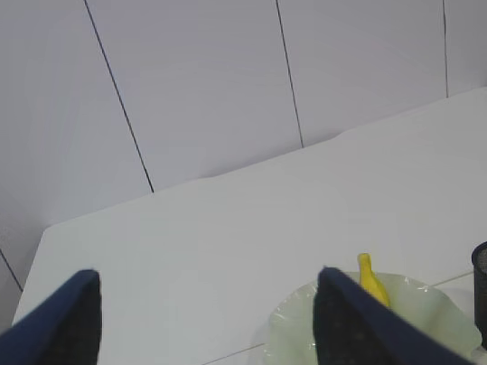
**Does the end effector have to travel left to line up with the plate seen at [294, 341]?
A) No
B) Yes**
A

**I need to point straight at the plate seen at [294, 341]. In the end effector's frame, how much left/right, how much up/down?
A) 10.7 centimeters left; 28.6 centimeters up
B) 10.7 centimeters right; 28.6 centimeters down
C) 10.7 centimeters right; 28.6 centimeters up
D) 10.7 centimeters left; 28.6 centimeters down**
B

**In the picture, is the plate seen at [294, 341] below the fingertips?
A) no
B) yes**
B

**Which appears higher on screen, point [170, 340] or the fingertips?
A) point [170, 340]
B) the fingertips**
B

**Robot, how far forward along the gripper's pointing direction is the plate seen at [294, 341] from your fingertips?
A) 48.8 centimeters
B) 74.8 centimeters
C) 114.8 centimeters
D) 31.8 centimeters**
D

